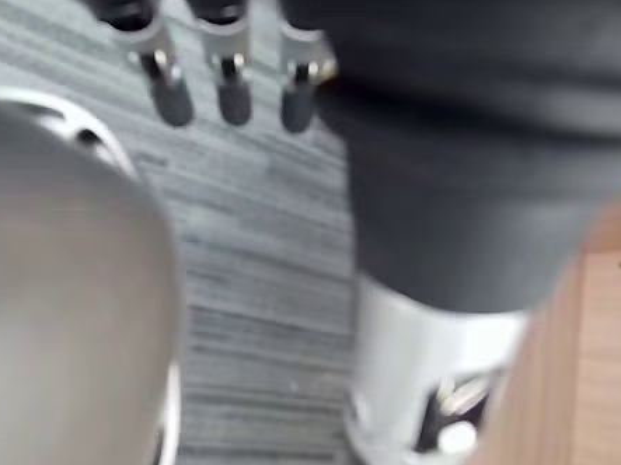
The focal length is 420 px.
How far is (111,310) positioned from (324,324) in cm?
62.9

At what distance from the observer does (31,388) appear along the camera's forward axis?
91 millimetres

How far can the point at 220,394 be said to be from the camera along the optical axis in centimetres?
61.9

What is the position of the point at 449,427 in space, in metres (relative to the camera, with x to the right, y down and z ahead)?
(0.044, 0.062, 0.139)

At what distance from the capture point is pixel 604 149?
84mm

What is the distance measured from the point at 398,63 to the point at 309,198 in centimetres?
65.7

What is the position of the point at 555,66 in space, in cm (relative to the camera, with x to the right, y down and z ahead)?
(4.2, -2.8, 7.5)

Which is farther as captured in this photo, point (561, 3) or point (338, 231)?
point (338, 231)

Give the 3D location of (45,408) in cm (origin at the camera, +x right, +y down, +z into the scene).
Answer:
(-6.0, 3.9, 9.3)

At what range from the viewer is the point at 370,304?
126mm

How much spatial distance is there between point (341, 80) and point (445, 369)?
0.279ft

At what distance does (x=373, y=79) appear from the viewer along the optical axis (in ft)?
0.28

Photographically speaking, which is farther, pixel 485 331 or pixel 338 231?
pixel 338 231

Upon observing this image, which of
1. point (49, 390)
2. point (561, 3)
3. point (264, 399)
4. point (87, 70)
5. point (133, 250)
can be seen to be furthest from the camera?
point (264, 399)

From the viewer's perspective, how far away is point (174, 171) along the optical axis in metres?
0.62

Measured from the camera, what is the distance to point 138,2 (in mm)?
120

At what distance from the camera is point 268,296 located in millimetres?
676

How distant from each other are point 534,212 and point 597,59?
0.03 m

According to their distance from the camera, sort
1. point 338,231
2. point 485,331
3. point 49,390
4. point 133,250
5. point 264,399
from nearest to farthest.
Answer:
point 49,390, point 485,331, point 133,250, point 264,399, point 338,231

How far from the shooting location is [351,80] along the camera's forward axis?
0.09 meters

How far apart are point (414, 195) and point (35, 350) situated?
0.09m

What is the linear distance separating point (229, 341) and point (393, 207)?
0.58 meters

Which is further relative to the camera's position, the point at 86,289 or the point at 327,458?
the point at 327,458
